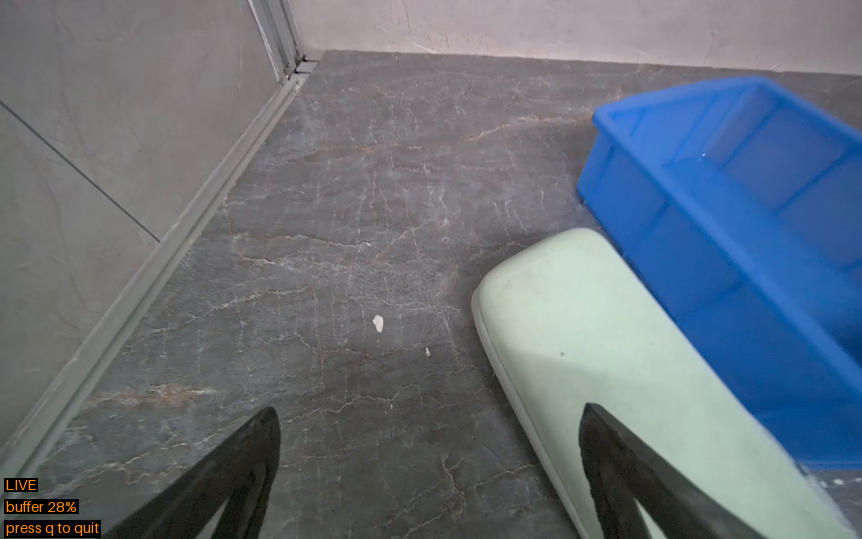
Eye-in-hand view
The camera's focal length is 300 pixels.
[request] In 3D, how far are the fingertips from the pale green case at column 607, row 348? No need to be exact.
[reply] approx. 0.08m
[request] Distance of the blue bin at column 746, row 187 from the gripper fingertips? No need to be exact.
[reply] approx. 0.29m
